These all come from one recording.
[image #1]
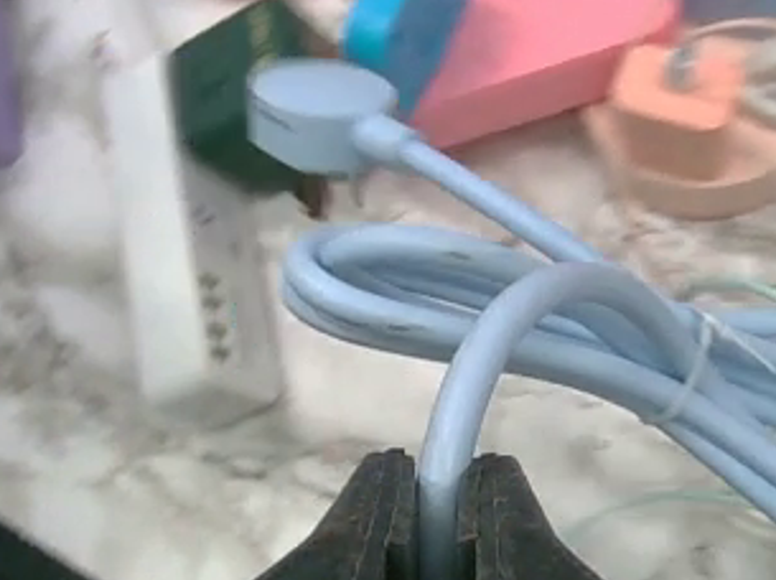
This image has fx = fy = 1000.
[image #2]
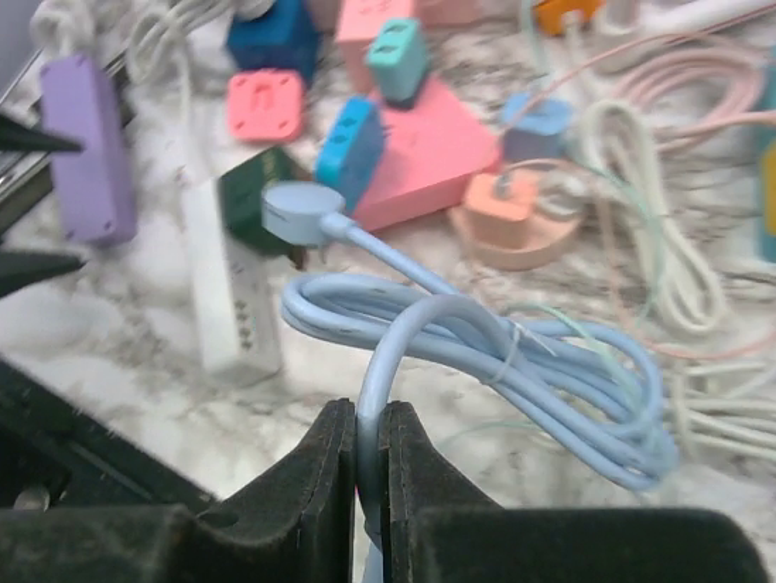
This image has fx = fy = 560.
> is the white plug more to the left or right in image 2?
left
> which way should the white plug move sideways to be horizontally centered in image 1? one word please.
right
